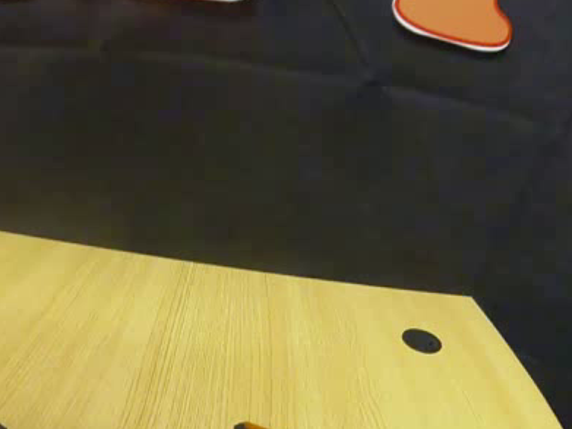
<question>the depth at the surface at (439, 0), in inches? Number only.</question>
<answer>17.9</answer>
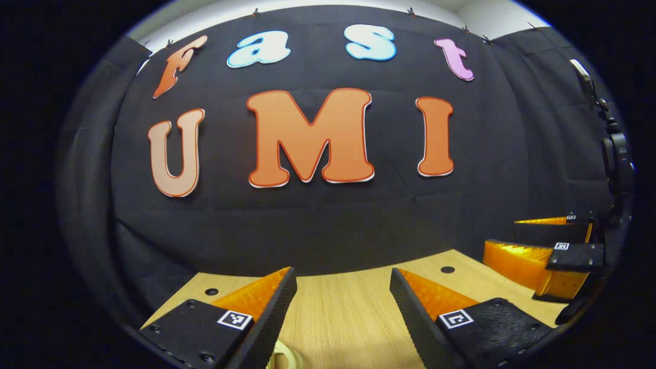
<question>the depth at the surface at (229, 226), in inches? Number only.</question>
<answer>23.6</answer>
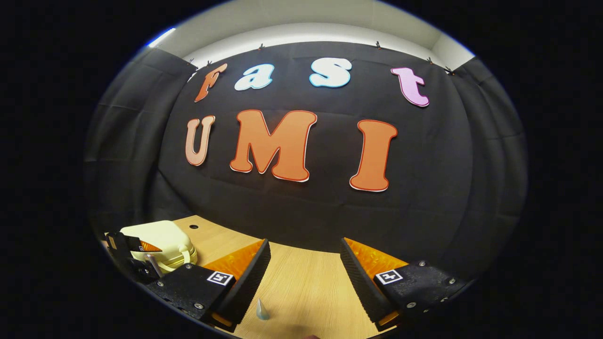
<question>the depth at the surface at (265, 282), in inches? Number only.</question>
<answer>14.0</answer>
